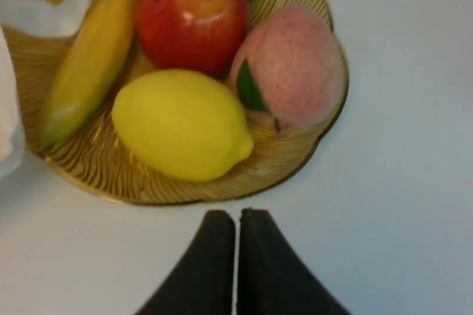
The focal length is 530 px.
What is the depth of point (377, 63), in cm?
44.4
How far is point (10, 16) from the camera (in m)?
0.326
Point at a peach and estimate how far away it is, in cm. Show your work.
Location: (289, 52)
Edges: (256, 27), (326, 117)
Apparent size = sqrt((326 - 256)^2 + (117 - 27)^2) = 114 px
Physical size ≈ 7.1 cm
Distance = focal length * physical size / apparent size = 530 * 7.1 / 114 = 33.0 cm
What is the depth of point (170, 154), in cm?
30.7
